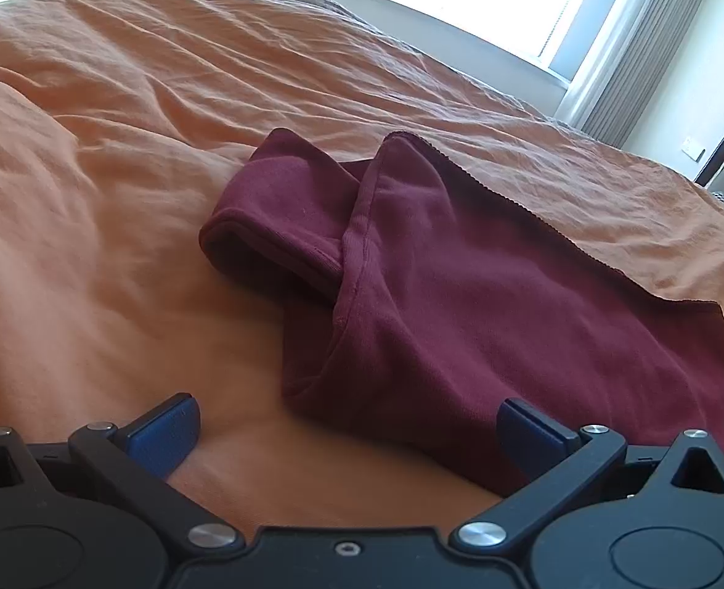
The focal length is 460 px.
Input: What is the direct line distance between point (605, 469) and point (650, 19)? Answer in millimetres. No need to be exact.
Output: ~3054mm
Input: Estimate depth: point (476, 12). Answer in millimetres. No need to be exact.
Output: ~2798mm
Input: Check: point (247, 207) nearer than 100mm to camera?
Output: no
Input: Does point (605, 469) appear closer to the camera than point (35, 399) in this picture?
Output: yes
Input: Between point (35, 399) and point (655, 215), what's the distance? Answer in millimetres. No need to be exact.
Output: ~846mm
Input: Relative to point (56, 145), how far back does point (655, 215) sit? Answer in millimetres. No need to be exact.
Output: ~459mm
Input: What's the distance from my viewpoint to point (650, 19)? Answer in millimetres. No need to be exact.
Output: ~1996mm
